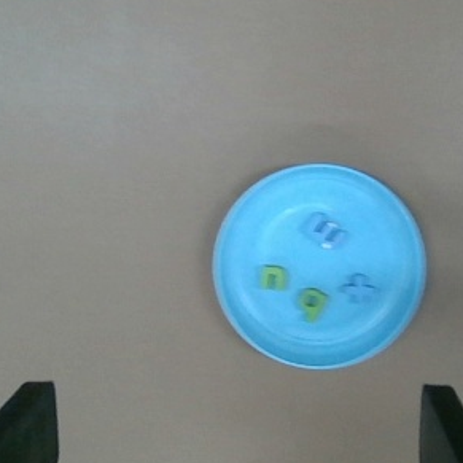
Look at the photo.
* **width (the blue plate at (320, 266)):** 20.2 centimeters.
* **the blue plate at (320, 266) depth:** 60.8 centimeters.
